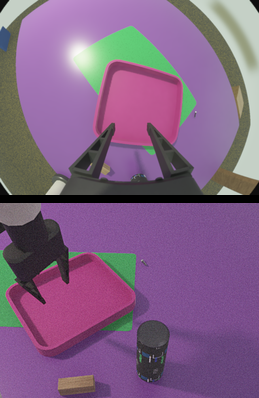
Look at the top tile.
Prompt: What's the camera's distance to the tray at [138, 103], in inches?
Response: 10.7 in.

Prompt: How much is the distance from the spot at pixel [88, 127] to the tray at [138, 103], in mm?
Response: 158 mm.

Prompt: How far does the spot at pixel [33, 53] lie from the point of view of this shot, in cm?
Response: 22.9 cm.

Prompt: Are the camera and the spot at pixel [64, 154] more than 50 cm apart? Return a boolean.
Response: False

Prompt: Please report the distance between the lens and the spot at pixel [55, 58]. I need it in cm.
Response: 24.8 cm.

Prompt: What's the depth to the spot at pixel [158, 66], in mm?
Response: 304 mm.

